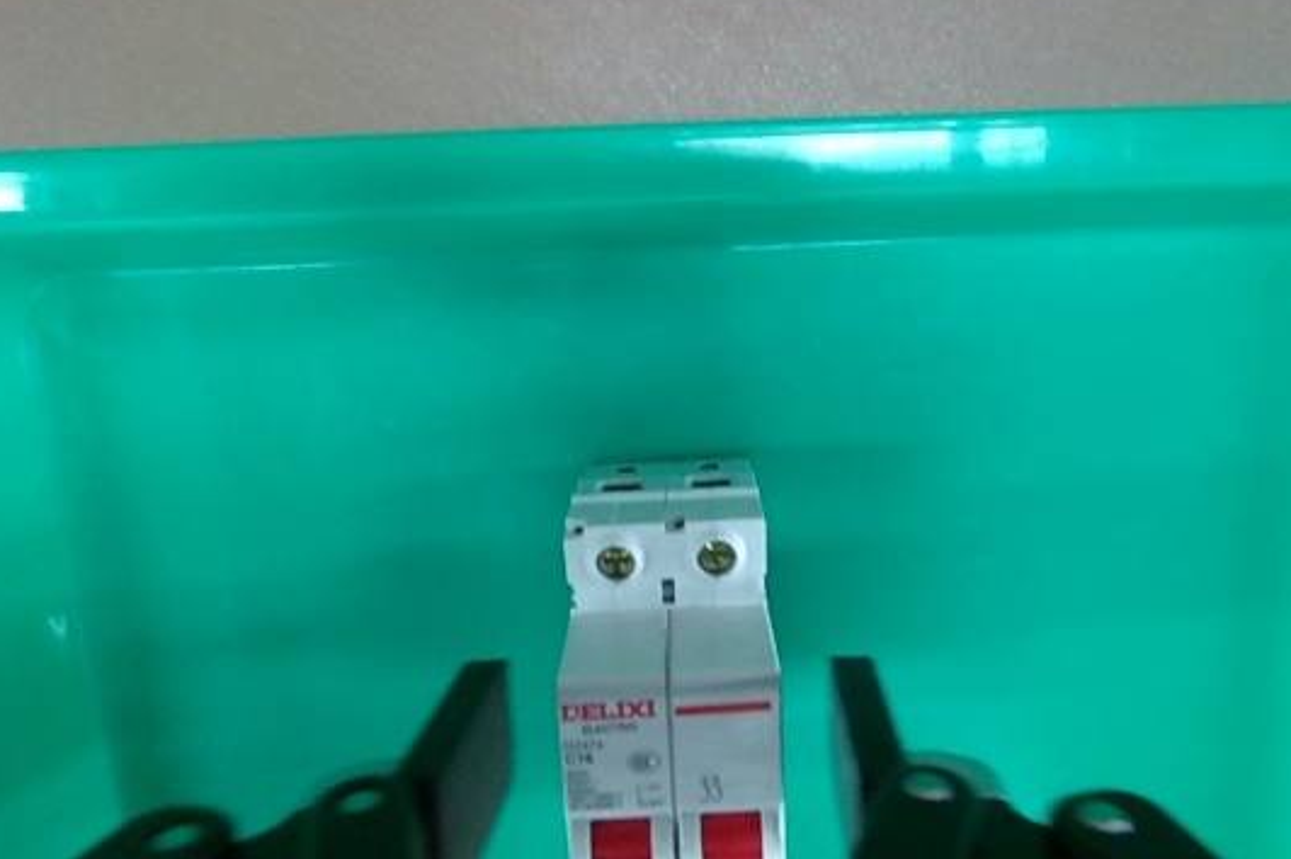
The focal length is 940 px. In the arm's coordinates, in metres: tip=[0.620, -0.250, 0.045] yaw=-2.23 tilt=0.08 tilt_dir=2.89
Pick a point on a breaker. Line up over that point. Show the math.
Breaker: at (670, 627)
Where the gripper would land: (667, 702)
Gap right in the picture ≈ 0.001 m
Gap up in the picture ≈ 0.015 m
Picture right, in the arm's axes = (cos(yaw), sin(yaw)) = (cos(-2.23), sin(-2.23)) = (-0.612, -0.790)
Picture up, in the arm's axes = (-sin(yaw), cos(yaw)) = (0.790, -0.612)
Move = gap right × picture right + gap up × picture up = 0.001 × (-0.612, -0.790) + 0.015 × (0.790, -0.612) = (0.011, -0.010) m
New position = tip + move = (0.620, -0.250) + (0.011, -0.010) = (0.631, -0.260) m
Length of the move = √(0.011² + (-0.010)²) = 0.015 m
Lined up before the move (within 0.02 m)? 0.015 < 0.02, so yes
